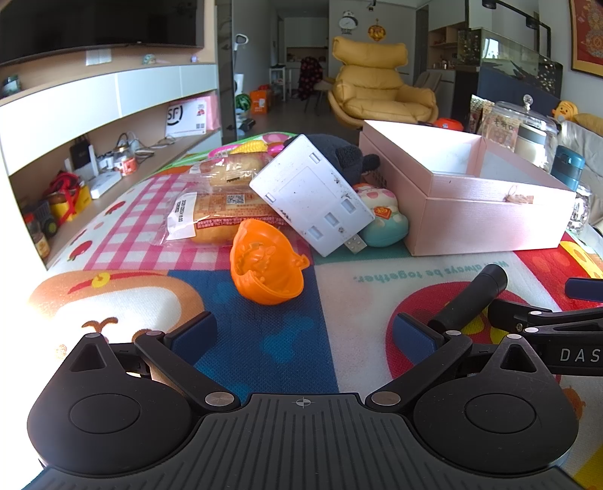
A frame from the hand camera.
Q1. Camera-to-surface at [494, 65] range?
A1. 1.431 metres

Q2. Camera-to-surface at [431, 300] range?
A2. 0.171 metres

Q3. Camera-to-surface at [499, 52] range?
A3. 1.502 metres

